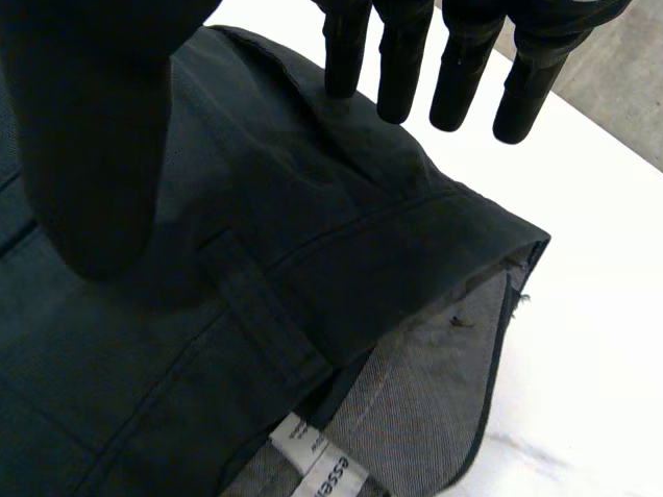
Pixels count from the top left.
[INFO] viewer distance to point [605, 458]: 0.186 m
[INFO] point [512, 457] distance from point [528, 192]: 0.231 m
[INFO] closest to lens, point [616, 125] or point [532, 387]: Point [532, 387]
[INFO] deeper object, point [528, 192] vs point [586, 284]: Point [528, 192]
